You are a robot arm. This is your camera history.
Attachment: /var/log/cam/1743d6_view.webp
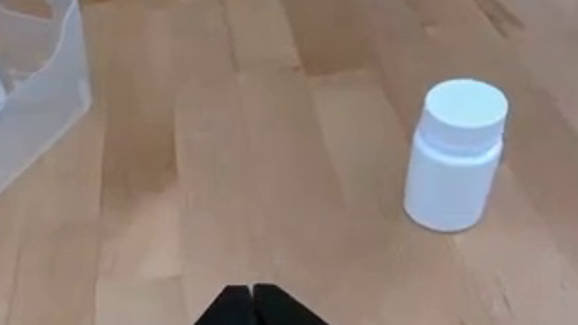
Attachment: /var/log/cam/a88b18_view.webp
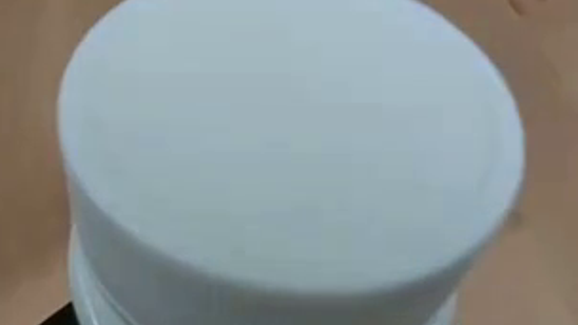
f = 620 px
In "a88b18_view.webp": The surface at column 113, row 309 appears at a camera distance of 6 centimeters.
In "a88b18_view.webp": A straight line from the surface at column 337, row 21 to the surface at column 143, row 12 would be 2 centimeters long.
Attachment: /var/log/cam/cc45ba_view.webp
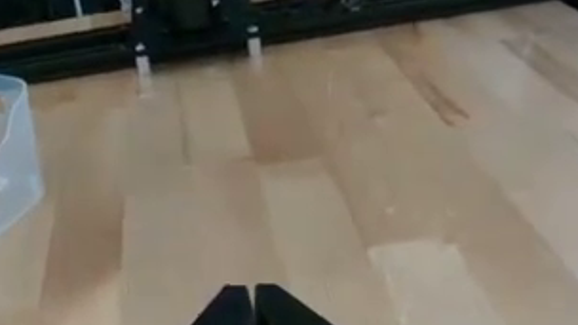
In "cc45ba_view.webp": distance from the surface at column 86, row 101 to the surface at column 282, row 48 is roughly 19 centimeters
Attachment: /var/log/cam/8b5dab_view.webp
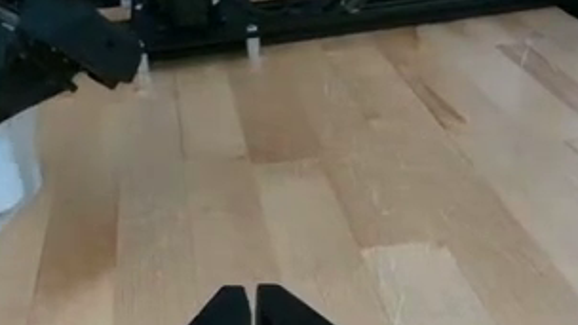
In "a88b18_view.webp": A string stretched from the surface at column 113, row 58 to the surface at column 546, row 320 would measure 22 centimeters.
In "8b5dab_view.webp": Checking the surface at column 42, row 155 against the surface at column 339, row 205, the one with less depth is the surface at column 339, row 205.
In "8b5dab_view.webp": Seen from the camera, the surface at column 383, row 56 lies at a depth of 57 centimeters.
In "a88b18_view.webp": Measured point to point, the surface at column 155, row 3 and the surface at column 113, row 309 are 3 centimeters apart.
